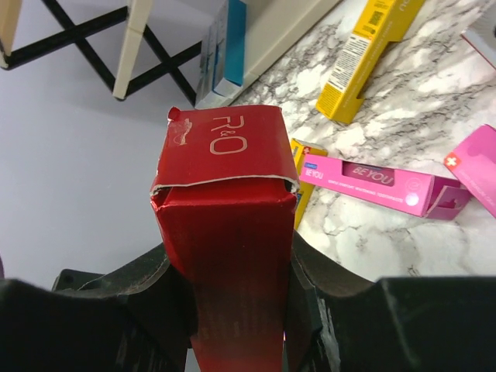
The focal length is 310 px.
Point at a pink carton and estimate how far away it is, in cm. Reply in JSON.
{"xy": [414, 193], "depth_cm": 22.9}
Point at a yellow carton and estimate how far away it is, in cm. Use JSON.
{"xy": [384, 21], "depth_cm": 28.1}
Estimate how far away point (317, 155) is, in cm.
33.6
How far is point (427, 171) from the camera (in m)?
0.261
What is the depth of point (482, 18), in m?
0.200
